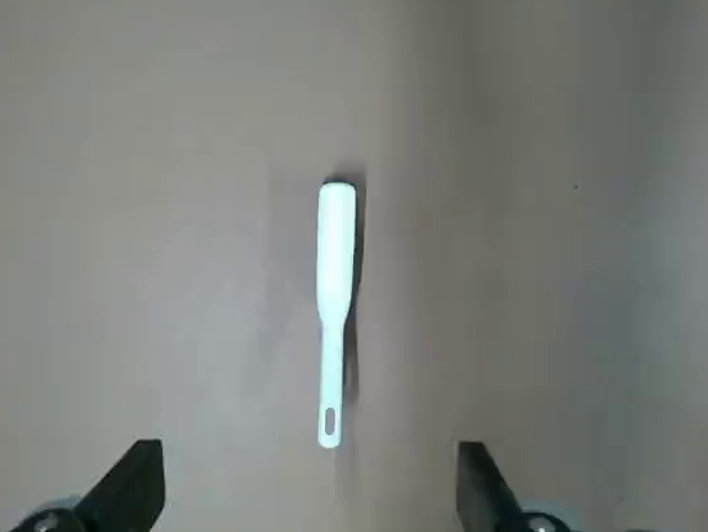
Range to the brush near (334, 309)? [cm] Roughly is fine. ~54 cm.
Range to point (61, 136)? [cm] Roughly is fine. ~56 cm.
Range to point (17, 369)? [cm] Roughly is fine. ~59 cm.
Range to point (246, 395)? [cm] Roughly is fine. ~60 cm.
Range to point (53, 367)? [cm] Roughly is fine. ~59 cm.
